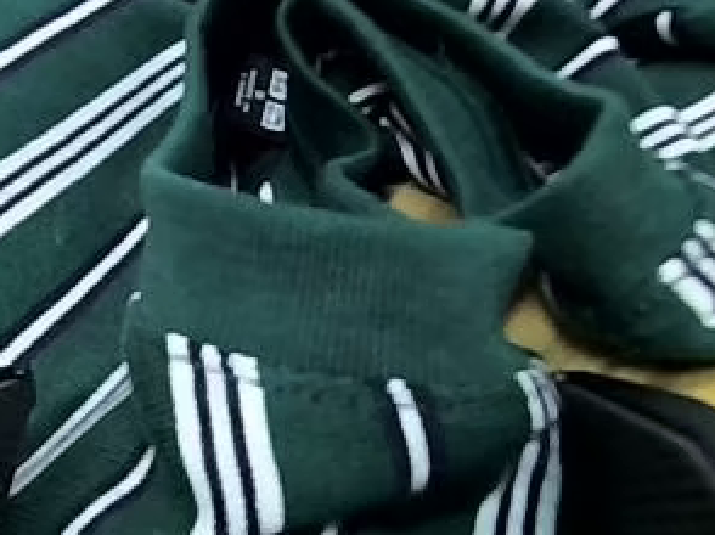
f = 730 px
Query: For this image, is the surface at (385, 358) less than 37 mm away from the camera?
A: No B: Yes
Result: A
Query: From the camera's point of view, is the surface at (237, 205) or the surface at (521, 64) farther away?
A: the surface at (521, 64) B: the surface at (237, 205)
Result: A
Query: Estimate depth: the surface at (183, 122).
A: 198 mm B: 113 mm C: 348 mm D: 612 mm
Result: B
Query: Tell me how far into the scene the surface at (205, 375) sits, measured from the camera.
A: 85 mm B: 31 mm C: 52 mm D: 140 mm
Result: A
